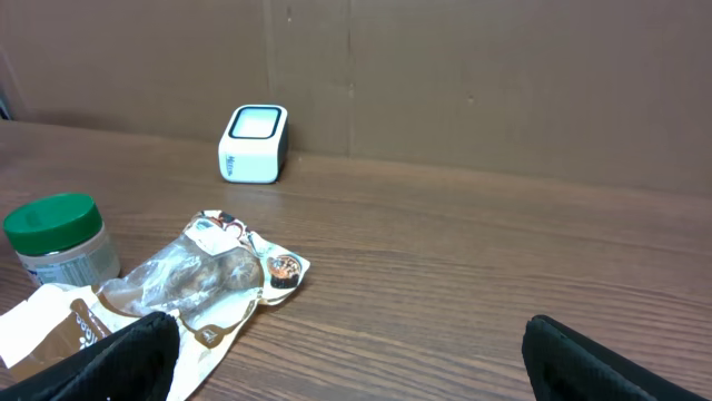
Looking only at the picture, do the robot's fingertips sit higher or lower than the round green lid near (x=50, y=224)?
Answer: Lower.
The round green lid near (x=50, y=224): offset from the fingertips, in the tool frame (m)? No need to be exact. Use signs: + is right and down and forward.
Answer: (-0.25, 0.07, 0.19)
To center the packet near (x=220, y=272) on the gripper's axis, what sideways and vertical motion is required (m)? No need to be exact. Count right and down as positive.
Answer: (-0.12, 0.13)
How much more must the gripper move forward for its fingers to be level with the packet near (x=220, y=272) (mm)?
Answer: 198
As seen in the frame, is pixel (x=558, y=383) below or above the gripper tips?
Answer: Below.
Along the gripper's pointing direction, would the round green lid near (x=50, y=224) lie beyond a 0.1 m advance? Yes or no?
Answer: Yes.
